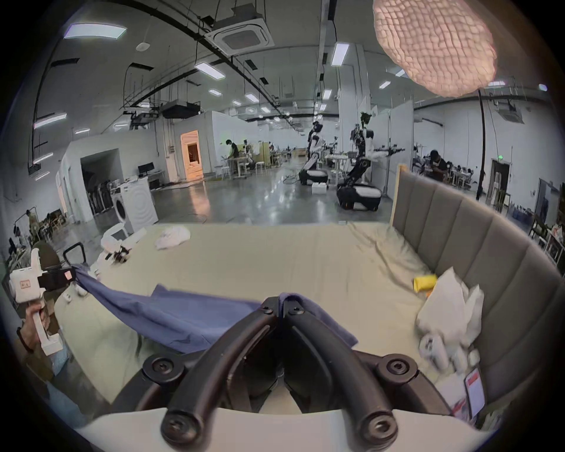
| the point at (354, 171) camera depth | 2.4 m. |
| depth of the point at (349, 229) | 0.9 m. |
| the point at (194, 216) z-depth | 2.7 m. |
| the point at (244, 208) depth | 2.9 m. |
